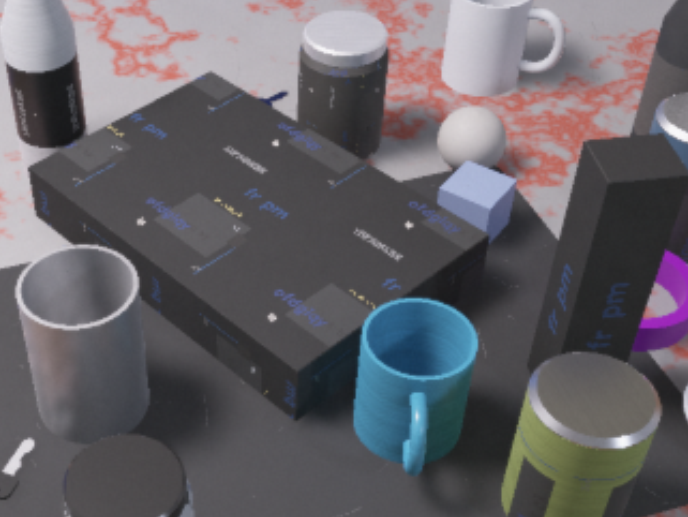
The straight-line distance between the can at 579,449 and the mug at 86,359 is 0.30 m.
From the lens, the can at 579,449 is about 0.67 m away.
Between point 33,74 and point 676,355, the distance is 0.53 m.
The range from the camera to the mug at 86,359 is 0.71 m.
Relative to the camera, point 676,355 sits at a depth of 0.87 m.
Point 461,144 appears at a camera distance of 0.98 m.
